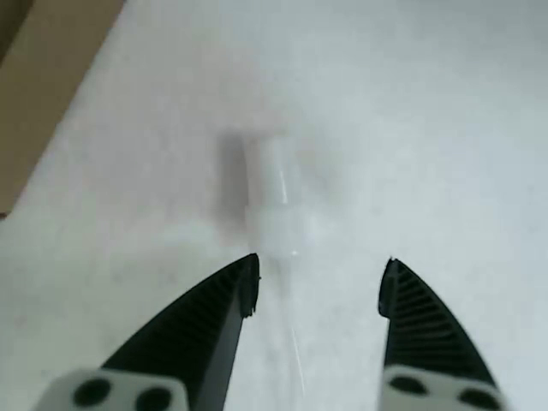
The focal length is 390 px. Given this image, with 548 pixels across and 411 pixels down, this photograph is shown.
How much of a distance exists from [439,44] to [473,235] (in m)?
0.093

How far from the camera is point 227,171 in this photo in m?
0.160

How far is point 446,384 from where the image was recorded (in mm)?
74

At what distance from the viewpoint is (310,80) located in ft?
0.541

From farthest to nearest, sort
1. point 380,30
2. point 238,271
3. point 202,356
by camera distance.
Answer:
point 380,30, point 238,271, point 202,356

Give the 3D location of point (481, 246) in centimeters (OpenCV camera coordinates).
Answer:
(9.9, 2.0, 19.3)

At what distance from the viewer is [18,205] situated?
143 millimetres

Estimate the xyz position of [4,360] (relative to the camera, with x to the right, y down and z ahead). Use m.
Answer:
(-0.105, 0.058, 0.145)

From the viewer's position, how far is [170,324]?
3.79 inches

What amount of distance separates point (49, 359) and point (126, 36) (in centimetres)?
12.7

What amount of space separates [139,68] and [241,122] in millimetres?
43

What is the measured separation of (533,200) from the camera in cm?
19.7

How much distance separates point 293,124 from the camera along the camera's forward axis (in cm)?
16.5

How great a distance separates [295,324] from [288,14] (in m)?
0.135

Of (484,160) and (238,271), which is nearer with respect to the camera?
(238,271)

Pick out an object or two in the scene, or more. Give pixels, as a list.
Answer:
- box [33, 86]

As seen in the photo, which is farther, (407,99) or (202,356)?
(407,99)

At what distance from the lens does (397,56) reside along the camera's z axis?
17.4 cm
